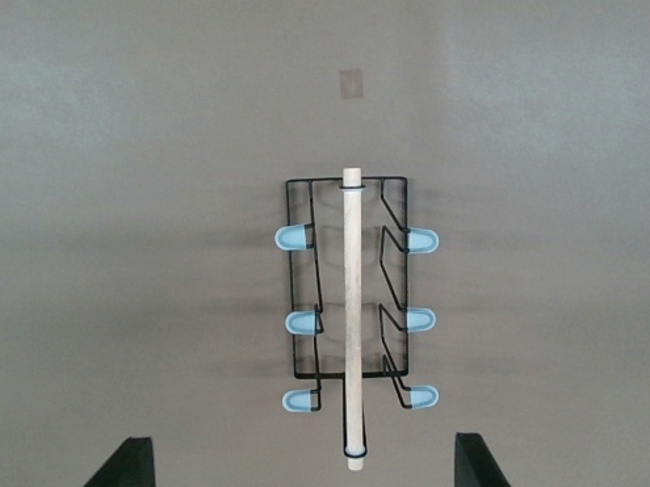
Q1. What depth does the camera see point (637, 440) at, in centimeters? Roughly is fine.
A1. 60 centimeters

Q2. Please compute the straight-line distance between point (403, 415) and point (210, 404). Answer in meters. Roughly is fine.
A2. 0.23 meters

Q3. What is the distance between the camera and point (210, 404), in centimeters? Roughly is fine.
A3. 61 centimeters

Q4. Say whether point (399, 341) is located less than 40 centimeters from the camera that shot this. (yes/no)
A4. no

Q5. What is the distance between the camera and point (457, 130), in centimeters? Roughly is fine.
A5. 55 centimeters

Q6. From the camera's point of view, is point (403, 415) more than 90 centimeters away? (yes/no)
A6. no

